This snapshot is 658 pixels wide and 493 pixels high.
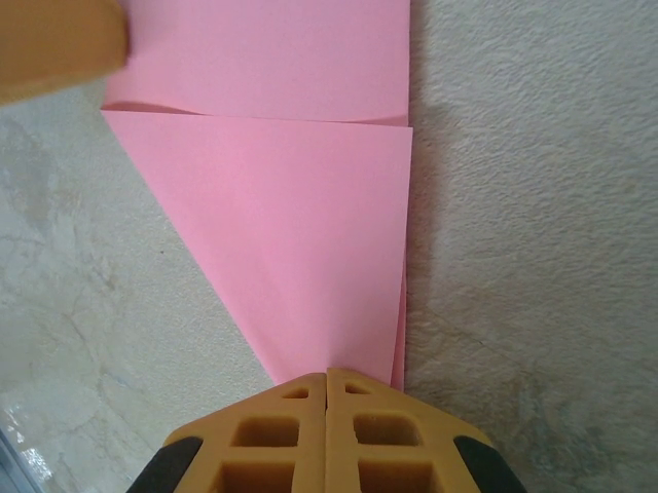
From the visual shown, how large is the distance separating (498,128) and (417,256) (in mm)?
26

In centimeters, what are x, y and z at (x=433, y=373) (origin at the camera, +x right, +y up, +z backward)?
(2.1, -2.6, -8.0)

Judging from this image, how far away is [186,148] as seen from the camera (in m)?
0.11

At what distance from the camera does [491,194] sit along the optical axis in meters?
0.07

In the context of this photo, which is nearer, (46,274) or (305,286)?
(305,286)

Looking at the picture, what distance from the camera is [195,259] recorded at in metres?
0.11

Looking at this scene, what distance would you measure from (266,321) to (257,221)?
2.6 centimetres

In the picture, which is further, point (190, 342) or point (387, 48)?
point (190, 342)

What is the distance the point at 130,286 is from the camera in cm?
13.8

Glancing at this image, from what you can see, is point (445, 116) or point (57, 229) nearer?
point (445, 116)

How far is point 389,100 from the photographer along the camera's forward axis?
2.86 inches

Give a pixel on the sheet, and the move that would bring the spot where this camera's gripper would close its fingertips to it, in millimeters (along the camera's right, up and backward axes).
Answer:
[298, 226], offset (-7, 38, 4)

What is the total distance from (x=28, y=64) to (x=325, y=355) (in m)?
0.10

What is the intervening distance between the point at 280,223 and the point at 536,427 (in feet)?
0.21

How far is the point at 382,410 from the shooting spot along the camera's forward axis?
0.236 ft

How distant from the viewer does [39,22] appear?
9.2 centimetres

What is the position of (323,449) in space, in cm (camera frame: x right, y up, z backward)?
(0.0, -3.1, -6.0)

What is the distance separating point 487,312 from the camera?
0.233 feet
